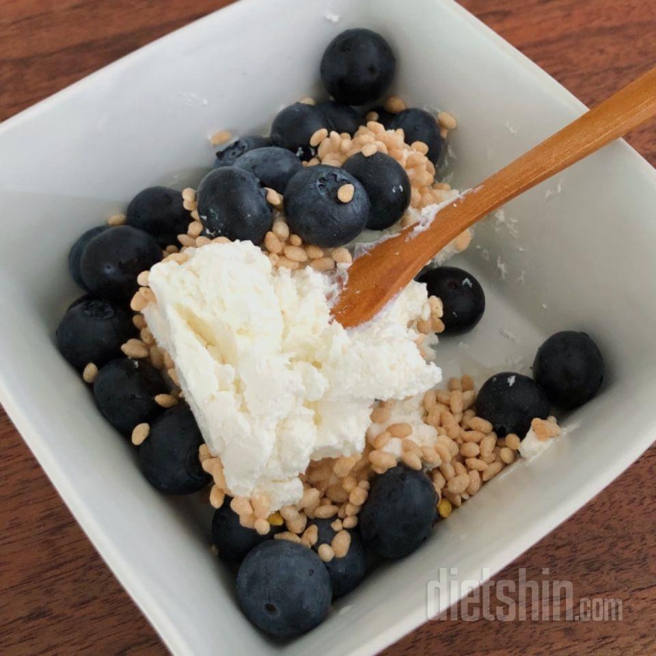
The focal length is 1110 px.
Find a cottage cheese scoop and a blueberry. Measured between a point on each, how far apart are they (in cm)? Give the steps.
Cottage cheese scoop: at (279, 363), depth ≈ 19.4 cm
Blueberry: at (283, 588), depth ≈ 19.1 cm
Gap in the image plane ≈ 3.9 cm
Depth gap = 19.4 - 19.1 = 0.3 cm
Total distance = √(gap in the image plane² + depth gap²) = √(3.9² + 0.3²) = 3.9 cm
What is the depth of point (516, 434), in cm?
21.5
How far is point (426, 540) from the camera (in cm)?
20.5
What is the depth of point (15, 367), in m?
0.198
